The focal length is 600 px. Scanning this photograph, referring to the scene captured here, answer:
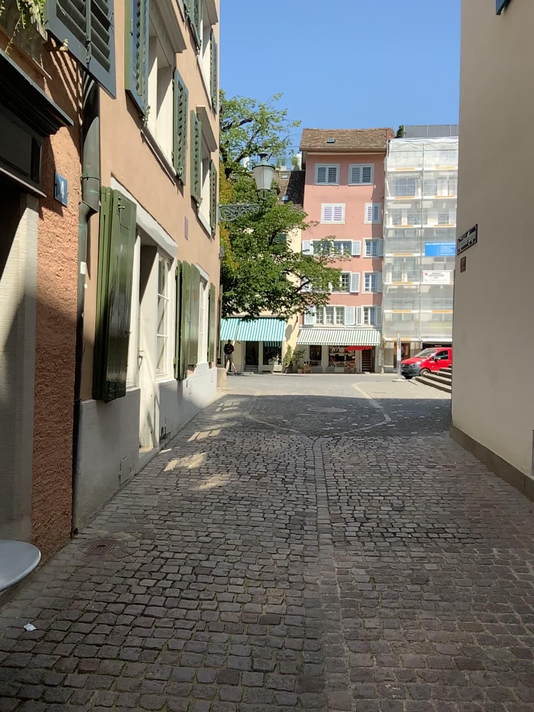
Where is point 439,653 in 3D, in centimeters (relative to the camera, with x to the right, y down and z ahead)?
(74, 130, 258)

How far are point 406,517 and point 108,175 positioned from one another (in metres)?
3.44

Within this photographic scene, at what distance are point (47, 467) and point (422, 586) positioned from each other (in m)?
2.22

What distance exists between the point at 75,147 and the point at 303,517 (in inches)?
116

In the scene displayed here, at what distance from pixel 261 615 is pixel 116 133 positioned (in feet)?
12.9

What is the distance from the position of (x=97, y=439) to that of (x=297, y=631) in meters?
2.33

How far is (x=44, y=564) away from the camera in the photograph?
11.1ft

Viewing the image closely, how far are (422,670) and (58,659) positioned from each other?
1.51 meters

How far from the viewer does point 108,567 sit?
3.39 m

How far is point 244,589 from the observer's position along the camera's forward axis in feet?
10.4

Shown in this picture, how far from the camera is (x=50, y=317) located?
343 centimetres

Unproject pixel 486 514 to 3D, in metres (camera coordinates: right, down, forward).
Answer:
(1.64, 1.20, 4.46)

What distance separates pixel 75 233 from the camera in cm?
370

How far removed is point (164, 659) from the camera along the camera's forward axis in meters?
2.51

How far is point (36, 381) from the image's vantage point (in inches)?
128

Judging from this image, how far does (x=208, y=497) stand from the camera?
15.7 ft

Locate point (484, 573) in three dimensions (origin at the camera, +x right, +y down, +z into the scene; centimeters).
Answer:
(124, 126, 341)

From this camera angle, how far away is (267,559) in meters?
3.60
